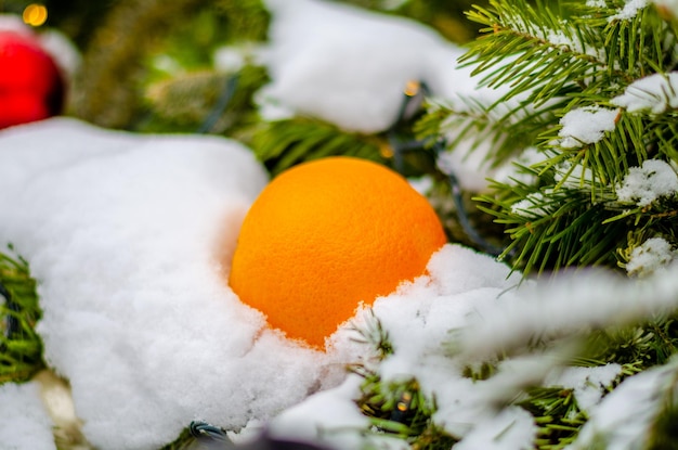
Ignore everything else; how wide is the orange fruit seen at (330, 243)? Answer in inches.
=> I'd say 2.9 inches.
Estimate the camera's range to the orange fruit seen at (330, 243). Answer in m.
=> Maybe 0.258 meters.
